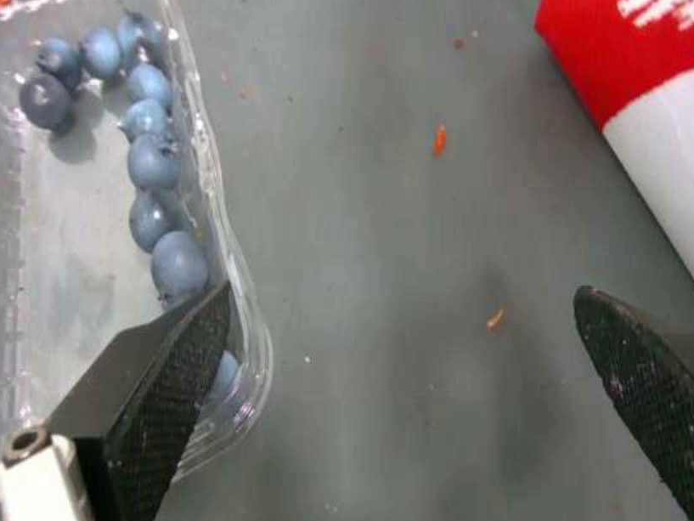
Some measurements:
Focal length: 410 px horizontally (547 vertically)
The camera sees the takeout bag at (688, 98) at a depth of 130 millimeters.
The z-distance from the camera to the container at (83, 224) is 185 millimeters.
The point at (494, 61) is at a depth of 224 millimeters.
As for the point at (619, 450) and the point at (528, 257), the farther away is the point at (528, 257).
